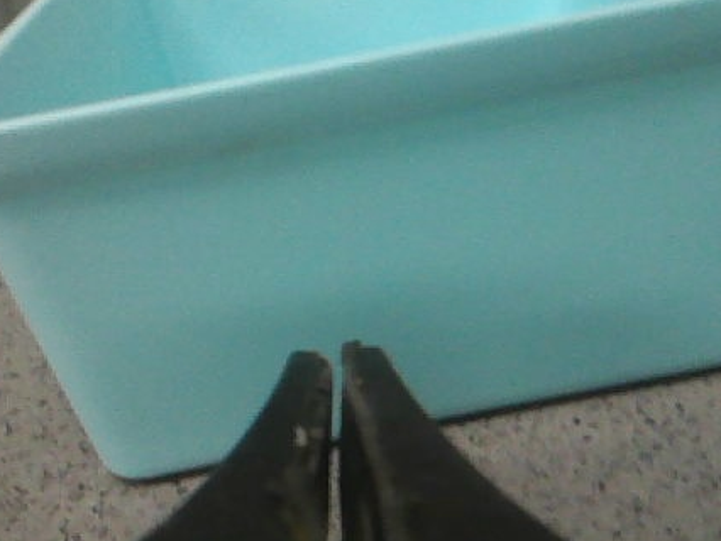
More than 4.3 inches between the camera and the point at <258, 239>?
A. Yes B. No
A
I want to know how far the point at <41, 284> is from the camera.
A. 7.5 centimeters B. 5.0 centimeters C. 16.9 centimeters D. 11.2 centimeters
C
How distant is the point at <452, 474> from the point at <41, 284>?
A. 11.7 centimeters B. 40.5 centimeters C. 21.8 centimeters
A
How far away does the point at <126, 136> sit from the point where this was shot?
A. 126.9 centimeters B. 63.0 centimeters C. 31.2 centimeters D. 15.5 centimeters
D
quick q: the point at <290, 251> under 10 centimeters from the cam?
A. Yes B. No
B
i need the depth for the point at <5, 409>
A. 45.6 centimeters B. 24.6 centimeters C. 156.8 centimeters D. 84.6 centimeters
B
